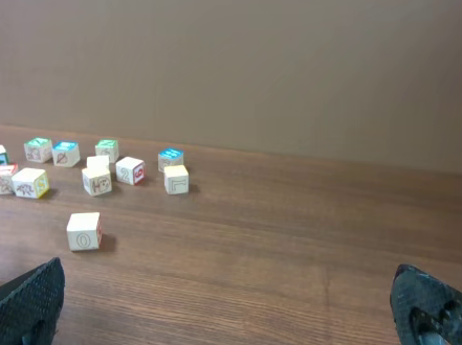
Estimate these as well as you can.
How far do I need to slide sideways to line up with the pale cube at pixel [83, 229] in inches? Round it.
Left by 6 in.
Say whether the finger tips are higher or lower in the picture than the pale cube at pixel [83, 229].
Lower.
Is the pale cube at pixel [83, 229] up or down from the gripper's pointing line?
Down.
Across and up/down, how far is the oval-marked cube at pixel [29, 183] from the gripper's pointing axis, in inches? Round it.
Left by 10 in, down by 6 in.
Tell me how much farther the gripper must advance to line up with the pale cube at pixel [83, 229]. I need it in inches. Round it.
9 in.
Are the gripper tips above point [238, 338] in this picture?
Yes.
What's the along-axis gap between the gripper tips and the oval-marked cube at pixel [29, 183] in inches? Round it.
12 in.
